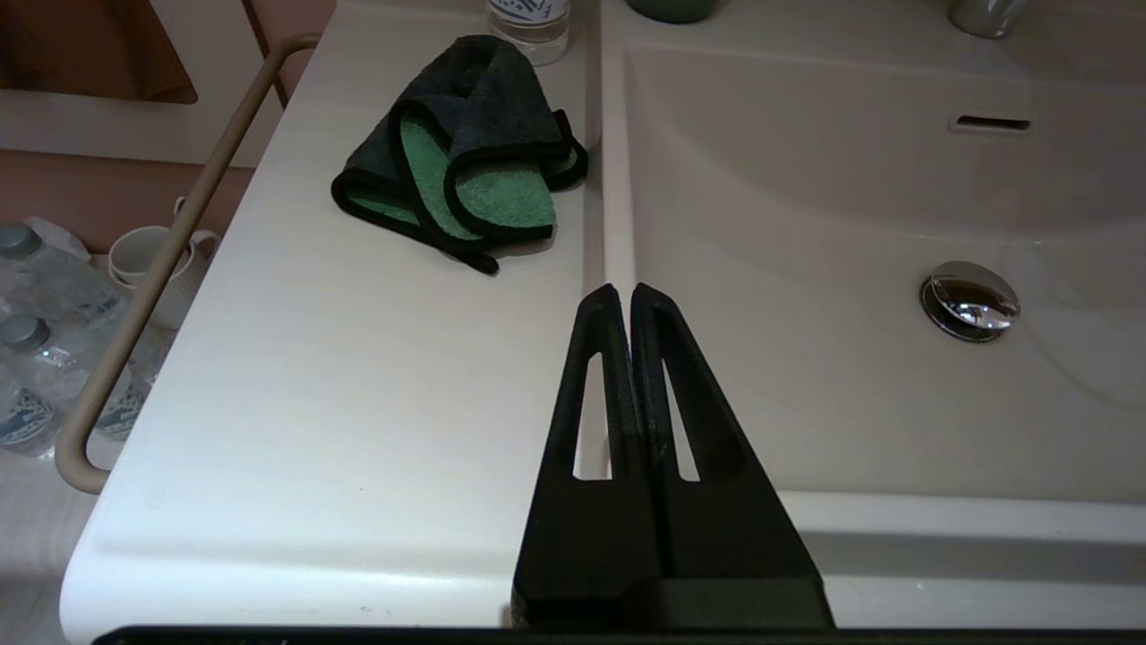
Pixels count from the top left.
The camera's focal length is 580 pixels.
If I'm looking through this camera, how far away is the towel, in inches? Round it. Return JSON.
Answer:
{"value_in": 13}
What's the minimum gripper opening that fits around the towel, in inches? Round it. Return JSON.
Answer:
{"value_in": 5}
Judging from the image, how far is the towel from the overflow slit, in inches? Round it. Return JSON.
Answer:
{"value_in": 16}
